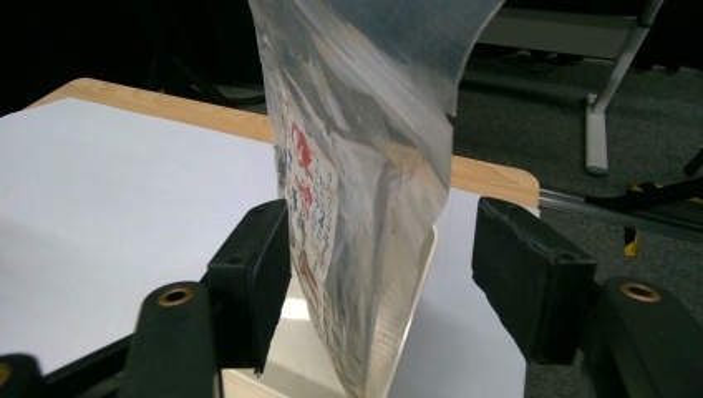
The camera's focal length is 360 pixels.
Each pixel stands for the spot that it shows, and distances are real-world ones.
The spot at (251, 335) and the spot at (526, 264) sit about 0.059 m from each other.
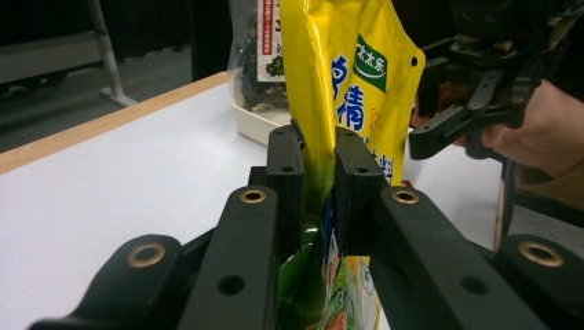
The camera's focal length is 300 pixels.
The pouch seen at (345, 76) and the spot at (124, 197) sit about 0.311 m from each other.
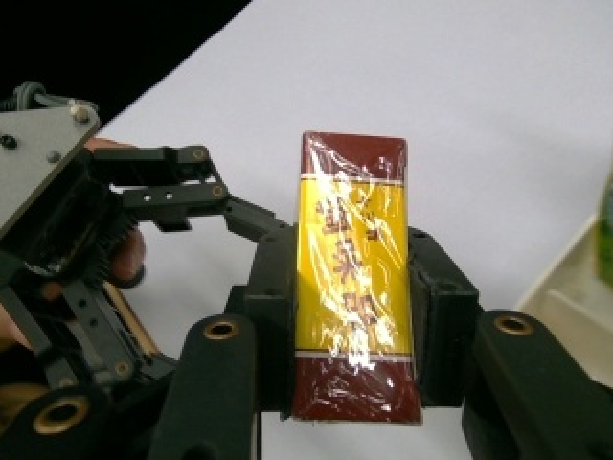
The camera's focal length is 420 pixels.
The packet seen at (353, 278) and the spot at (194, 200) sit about 0.126 m from each other.
